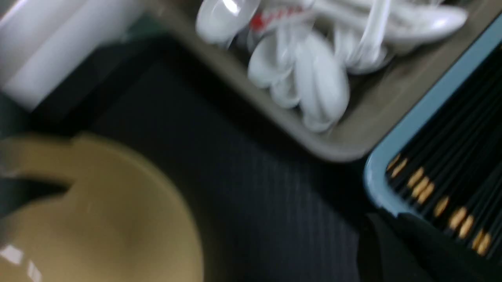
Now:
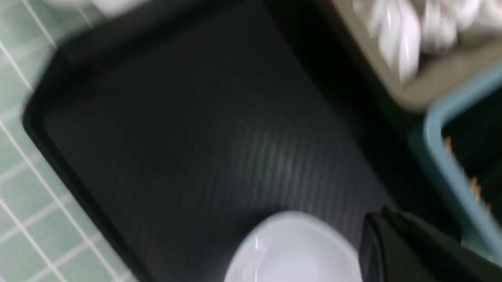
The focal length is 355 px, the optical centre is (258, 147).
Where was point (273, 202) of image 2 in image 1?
out of view
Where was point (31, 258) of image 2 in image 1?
out of view
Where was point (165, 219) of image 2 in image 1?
out of view
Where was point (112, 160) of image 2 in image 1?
out of view
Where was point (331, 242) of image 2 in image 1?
out of view
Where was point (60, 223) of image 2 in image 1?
out of view
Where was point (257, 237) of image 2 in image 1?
out of view
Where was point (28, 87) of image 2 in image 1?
out of view
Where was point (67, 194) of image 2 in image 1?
out of view
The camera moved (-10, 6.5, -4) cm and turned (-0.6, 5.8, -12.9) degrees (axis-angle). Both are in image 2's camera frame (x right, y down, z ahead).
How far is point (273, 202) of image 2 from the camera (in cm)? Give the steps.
In image 1: out of view, so can't triangulate
Depth ~ 36.7 cm
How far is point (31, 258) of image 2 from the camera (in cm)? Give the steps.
In image 1: out of view, so can't triangulate
Depth ~ 32.8 cm
